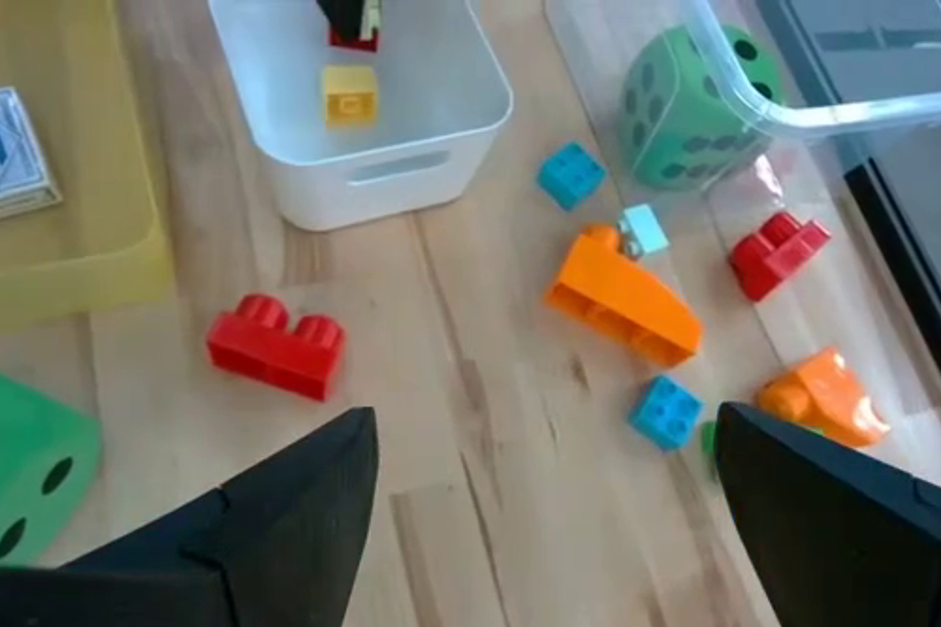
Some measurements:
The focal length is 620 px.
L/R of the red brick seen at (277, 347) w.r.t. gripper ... left
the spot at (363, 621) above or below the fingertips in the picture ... below
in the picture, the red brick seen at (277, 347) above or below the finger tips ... above
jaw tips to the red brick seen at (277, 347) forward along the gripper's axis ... 18.9 centimeters
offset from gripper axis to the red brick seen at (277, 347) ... 12.4 centimeters to the left; 5.8 centimeters down
